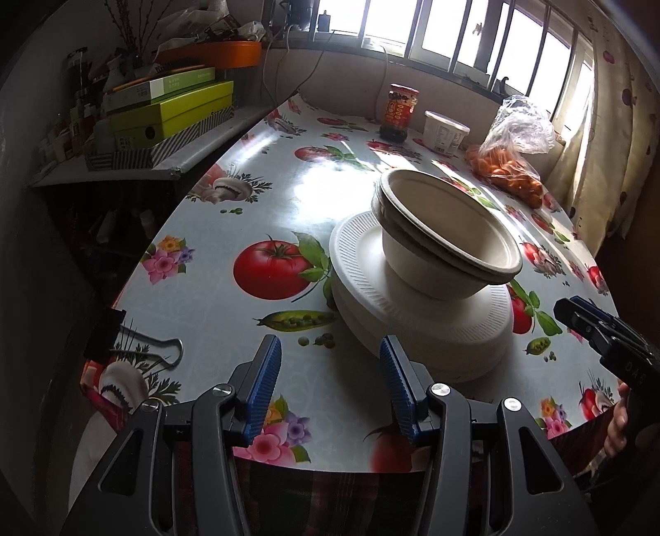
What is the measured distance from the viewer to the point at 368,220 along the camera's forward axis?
0.801 feet

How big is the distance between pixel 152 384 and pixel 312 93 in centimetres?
77.5

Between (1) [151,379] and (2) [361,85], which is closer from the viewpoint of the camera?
(1) [151,379]

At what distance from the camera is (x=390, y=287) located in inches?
7.39

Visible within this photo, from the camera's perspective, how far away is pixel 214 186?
0.916 feet

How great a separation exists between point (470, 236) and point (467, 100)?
2.185ft

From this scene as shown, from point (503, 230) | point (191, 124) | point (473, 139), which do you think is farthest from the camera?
point (473, 139)

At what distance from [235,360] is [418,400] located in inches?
4.97

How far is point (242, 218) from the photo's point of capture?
25.2cm

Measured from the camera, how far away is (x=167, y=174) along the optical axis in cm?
32.5

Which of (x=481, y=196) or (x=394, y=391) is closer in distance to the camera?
(x=394, y=391)

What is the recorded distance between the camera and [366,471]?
4.56 inches

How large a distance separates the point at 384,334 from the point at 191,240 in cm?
19.6

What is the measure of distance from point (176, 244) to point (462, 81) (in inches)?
33.09

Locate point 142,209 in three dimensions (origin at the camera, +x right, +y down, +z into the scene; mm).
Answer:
(-563, -206, 601)

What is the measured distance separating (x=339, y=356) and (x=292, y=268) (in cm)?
8.7

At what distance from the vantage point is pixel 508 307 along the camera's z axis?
7.18 inches

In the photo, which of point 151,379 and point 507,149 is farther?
point 507,149

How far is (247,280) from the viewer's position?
202 millimetres

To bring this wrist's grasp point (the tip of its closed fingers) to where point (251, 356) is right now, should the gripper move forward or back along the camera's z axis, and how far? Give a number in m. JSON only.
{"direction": "forward", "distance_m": 0.030}

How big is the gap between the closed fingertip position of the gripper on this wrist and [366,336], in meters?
0.042

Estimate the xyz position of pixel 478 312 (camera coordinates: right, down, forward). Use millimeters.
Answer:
(124, 29, 182)

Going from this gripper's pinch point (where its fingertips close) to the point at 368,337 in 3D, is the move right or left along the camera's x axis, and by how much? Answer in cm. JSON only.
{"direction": "right", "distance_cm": 2.7}

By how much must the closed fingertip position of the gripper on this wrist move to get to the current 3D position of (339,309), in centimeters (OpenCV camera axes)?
(0.9, -1.1, 5.1)

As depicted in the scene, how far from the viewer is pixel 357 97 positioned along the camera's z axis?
0.603m

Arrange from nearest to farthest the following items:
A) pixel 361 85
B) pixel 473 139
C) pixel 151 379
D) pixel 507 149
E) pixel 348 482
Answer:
1. pixel 348 482
2. pixel 151 379
3. pixel 507 149
4. pixel 361 85
5. pixel 473 139

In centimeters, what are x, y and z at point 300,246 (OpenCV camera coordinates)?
(-2.6, -2.9, 23.6)
